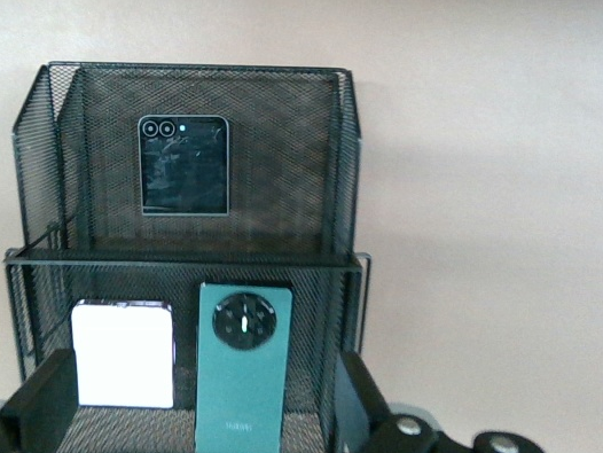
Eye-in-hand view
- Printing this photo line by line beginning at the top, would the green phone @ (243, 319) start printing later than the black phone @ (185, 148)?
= yes
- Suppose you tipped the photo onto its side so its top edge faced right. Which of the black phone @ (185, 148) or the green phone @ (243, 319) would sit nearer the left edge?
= the green phone
